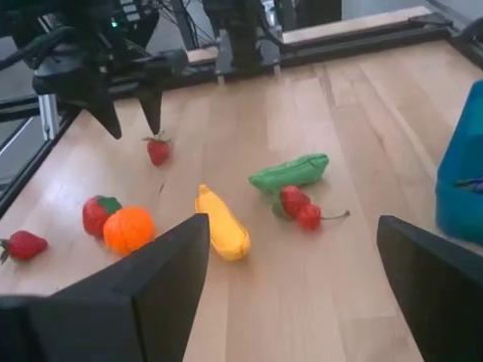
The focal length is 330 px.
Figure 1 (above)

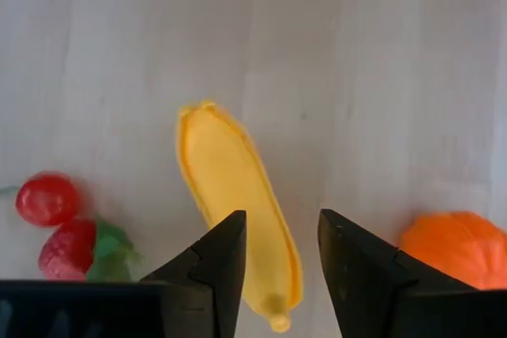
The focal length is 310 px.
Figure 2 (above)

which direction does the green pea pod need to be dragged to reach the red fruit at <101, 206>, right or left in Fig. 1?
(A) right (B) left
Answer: B
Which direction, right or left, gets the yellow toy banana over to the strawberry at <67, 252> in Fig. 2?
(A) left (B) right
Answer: A
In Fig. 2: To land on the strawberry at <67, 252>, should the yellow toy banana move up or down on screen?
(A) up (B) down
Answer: B
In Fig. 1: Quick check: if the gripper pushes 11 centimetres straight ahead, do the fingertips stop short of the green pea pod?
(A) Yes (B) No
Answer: A
